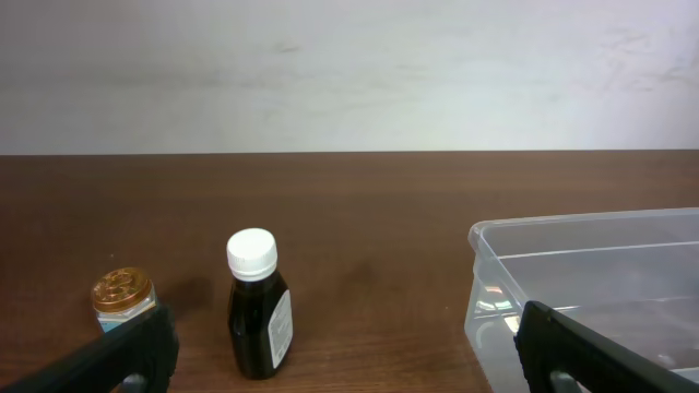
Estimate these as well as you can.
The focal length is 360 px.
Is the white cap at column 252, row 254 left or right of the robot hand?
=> left
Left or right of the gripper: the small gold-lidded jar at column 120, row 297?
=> left
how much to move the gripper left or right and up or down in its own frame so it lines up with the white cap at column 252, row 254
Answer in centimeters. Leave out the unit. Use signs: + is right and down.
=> -5.7, 5.1
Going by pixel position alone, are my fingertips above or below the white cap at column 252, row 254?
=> below
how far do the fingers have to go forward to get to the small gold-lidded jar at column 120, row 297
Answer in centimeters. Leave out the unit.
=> 12.6
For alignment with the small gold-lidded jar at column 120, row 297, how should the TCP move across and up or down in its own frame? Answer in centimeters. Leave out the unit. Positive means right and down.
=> -16.6, 10.5
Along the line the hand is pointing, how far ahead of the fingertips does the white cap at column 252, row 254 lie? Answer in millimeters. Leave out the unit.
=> 103
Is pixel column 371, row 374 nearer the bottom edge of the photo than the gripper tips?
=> yes
